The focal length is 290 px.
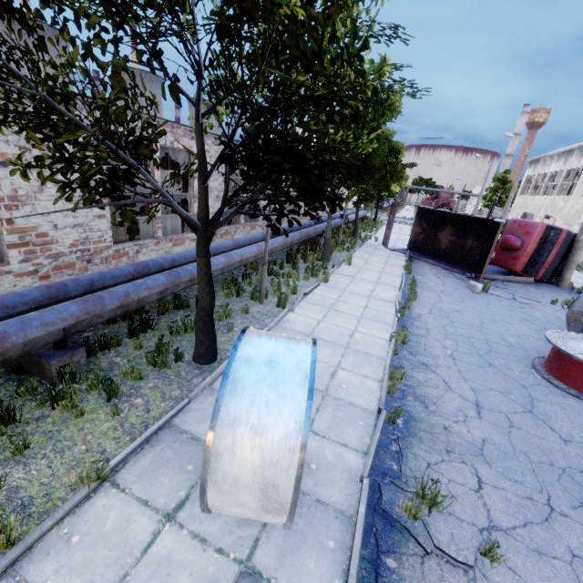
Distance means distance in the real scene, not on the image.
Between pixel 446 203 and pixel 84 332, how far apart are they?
8277cm

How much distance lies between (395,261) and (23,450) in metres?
16.8

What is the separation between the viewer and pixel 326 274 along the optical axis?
11.9 metres

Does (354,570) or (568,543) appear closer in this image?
(354,570)

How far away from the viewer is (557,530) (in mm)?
3791

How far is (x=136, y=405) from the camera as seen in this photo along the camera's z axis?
4.82 meters

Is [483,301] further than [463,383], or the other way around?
[483,301]

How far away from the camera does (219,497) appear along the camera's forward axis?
271 centimetres

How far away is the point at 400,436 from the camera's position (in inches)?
190

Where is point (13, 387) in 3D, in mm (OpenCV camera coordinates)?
(-4635, 1601, 4855)

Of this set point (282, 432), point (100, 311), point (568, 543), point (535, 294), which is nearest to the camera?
point (282, 432)

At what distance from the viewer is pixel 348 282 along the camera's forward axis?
1228cm

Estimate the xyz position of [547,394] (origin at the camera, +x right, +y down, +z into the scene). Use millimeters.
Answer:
(5759, 2330, 6570)

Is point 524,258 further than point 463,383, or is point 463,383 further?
point 524,258

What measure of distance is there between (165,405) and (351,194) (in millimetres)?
10671

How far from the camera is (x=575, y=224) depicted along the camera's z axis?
25000 mm

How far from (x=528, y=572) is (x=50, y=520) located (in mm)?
5311

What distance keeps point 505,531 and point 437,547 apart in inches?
42.6

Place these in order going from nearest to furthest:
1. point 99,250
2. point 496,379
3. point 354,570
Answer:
point 354,570, point 496,379, point 99,250

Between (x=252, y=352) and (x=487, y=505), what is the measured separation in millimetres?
3954

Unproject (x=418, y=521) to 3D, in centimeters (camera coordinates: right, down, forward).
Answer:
(159, 288, 365)

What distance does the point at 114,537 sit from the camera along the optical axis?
10.3ft

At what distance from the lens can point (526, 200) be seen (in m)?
37.3
